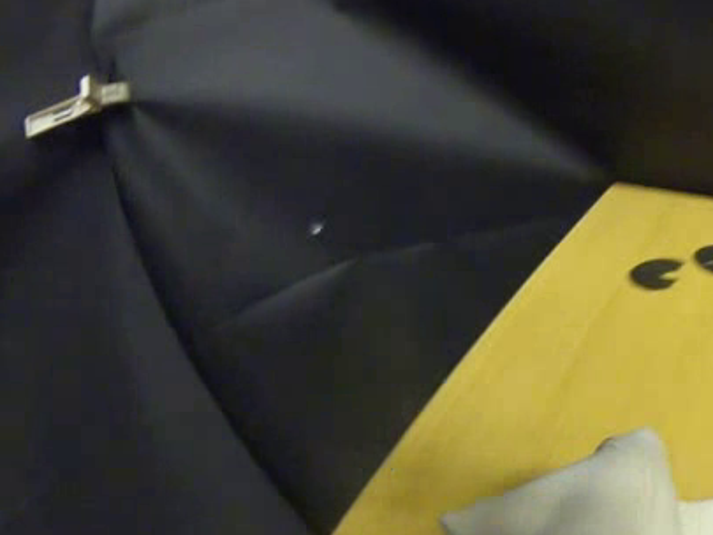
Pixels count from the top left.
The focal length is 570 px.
What is the depth value of pixel [277, 388]? 59.0 cm
How far off is pixel [613, 289] from whoever took this picture? 39.9 cm
Please report the distance between the lens and pixel [539, 164]. 58.3 cm
Pixel [573, 14] or pixel [206, 109], farther from camera? pixel [206, 109]
how about pixel [372, 351], is it farther than 30 cm from the camera yes
From this vantage point, how far off is pixel [439, 351]? 64.8 cm
In three-dimensional space, how far apart are pixel [573, 14] and pixel [372, 351]? 43.4 cm
